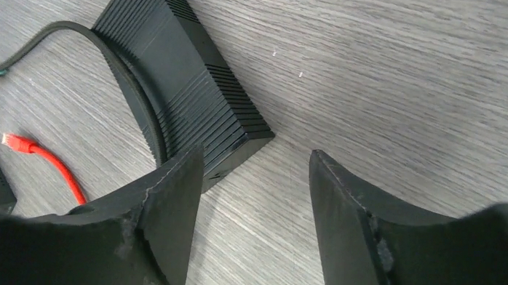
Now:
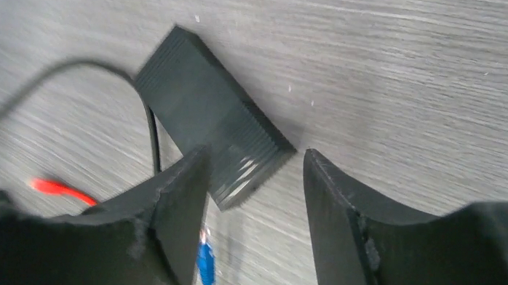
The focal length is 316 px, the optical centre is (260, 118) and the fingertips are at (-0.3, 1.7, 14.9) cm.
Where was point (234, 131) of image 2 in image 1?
[196, 102]
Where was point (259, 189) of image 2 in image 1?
[228, 176]
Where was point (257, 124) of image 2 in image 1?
[223, 96]
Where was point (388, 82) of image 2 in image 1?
[405, 53]
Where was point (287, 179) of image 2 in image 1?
[260, 169]
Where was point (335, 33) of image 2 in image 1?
out of view
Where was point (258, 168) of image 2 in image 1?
[228, 151]
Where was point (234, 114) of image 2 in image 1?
[199, 80]
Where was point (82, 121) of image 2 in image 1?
[55, 76]
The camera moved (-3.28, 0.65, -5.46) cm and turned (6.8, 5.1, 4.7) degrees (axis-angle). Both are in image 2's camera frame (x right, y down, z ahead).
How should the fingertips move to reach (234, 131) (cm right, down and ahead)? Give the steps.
Match in image 1: (196, 102)
Lens distortion: small
With the camera's turn undone = (196, 102) rotated by (-6.8, -5.1, -4.7) degrees = (166, 146)
Shift in x = 166 − 234 = -68 px
Pixels from centre = 166 − 260 = -94 px
Depth = (focal length × move right − pixels from centre × move ahead) ÷ shift = (316 × (-3.28) − (-94) × (-5.46)) ÷ (-68) = (-1036.48 − 513.24) ÷ (-68) = -1549.72 ÷ (-68) = 22.8 cm
Right of the camera = (x − centre x) × depth ÷ focal length = (234 − 260) × 22.8 ÷ 316 = -1.9 cm
Down from the camera = (y − centre y) × depth ÷ focal length = (131 − 118) × 22.8 ÷ 316 = 0.9 cm
From the fingertips = (right, down, depth) − fingertips = (-1.9, 0.9, 22.8) − (-0.3, 1.7, 14.9) = (-1.6, -0.8, 7.9) cm
Would the fingertips close on that exact spot? no
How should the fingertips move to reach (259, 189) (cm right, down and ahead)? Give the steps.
Match in image 1: (228, 176)
Lens distortion: small
With the camera's turn undone = (228, 176) rotated by (-6.8, -5.1, -4.7) degrees = (205, 221)
Shift in x = 205 − 259 = -54 px
Pixels from centre = 205 − 260 = -55 px
Depth = (focal length × move right − pixels from centre × move ahead) ÷ shift = (316 × (-3.28) − (-55) × (-5.46)) ÷ (-54) = (-1036.48 − 300.3) ÷ (-54) = -1336.78 ÷ (-54) = 24.8 cm
Right of the camera = (x − centre x) × depth ÷ focal length = (259 − 260) × 24.8 ÷ 316 = -0.1 cm
Down from the camera = (y − centre y) × depth ÷ focal length = (189 − 118) × 24.8 ÷ 316 = 5.6 cm
From the fingertips = (right, down, depth) − fingertips = (-0.1, 5.6, 24.8) − (-0.3, 1.7, 14.9) = (0.2, 3.9, 9.9) cm
Would the fingertips close on that exact spot? no
